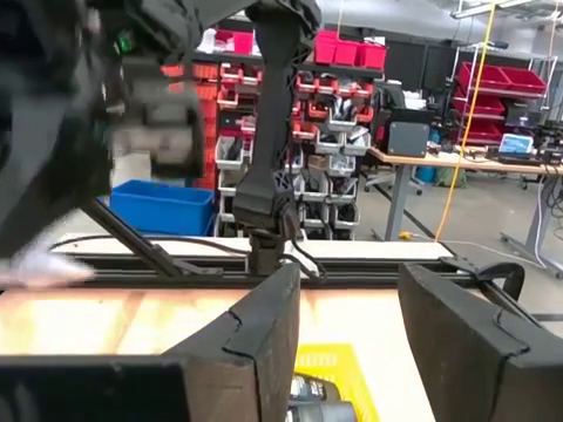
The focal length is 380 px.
1. How far does the spot at (558, 83) lie from the point of view of this shot in m? Roughly is fine. Leave out the unit.
4.6
2. Camera distance of the spot at (43, 322) in m? Roughly is fine. Leave out the unit.
0.5
3. Depth comparison between the spot at (536, 305) and the spot at (262, 301): which is farther?
spot at (536, 305)
4. Distance of the spot at (236, 101) from the lens in m? Roughly is fine. Leave out the unit.
2.2
5. How far away does the spot at (351, 230) sit from the point where this was shot in m? Roughly is fine. Leave out the unit.
2.4
